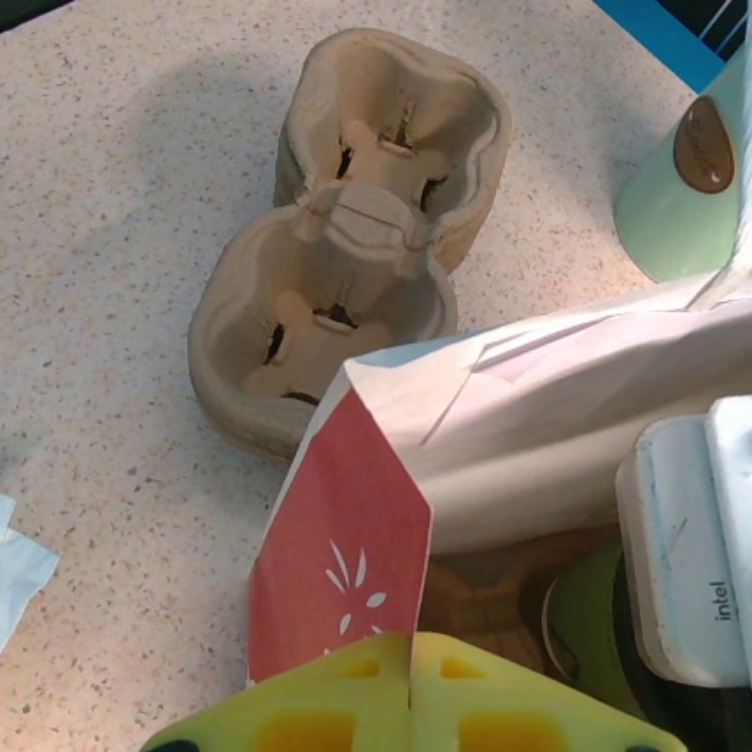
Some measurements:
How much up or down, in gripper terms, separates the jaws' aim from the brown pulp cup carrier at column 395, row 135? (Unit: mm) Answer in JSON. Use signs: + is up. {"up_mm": 43}
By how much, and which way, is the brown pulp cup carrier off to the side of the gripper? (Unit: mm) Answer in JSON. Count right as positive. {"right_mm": -10}
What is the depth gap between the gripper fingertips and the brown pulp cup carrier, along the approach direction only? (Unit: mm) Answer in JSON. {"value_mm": 323}
